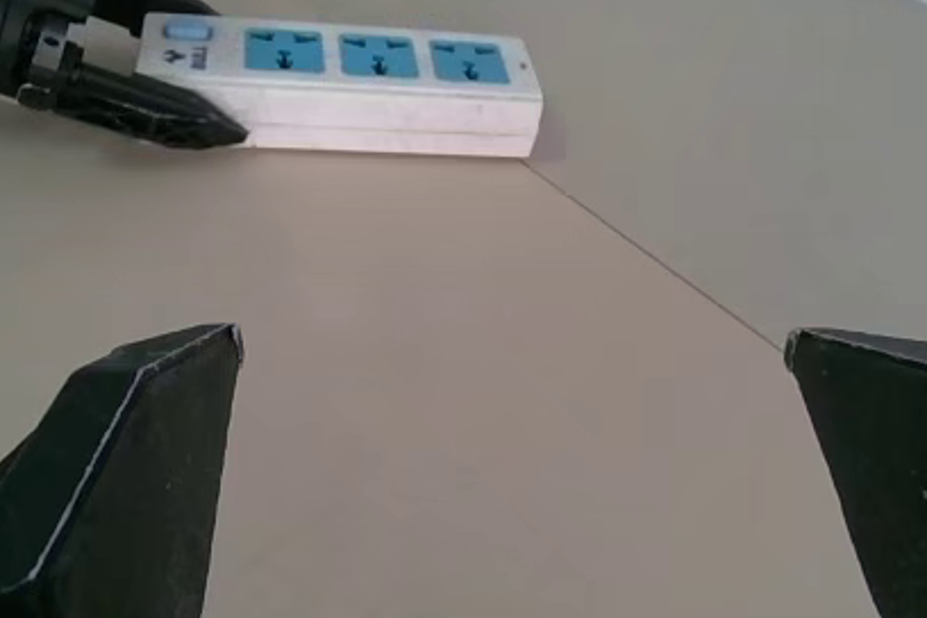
### What is the longest measurement of the power strip?
(A) 79 mm
(B) 163 mm
B

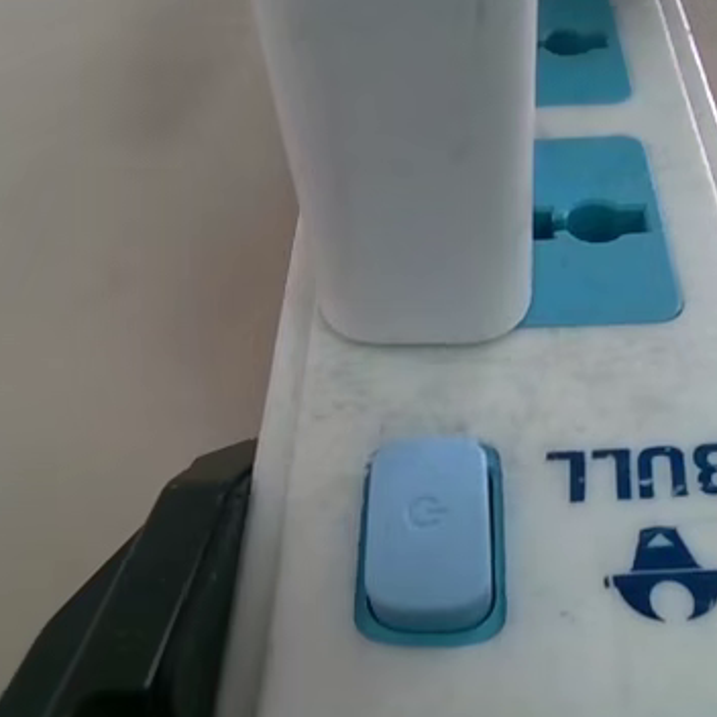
### What is the longest measurement of the pale blue switch button?
18 mm

